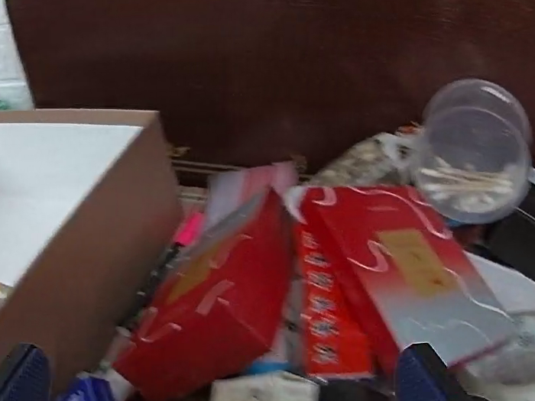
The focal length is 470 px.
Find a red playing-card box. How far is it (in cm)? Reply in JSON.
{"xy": [216, 314], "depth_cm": 22.8}
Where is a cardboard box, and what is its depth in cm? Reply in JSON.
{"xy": [55, 203], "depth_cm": 49.7}
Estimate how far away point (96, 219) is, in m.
0.313
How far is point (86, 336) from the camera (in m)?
0.315
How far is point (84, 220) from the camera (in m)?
0.301
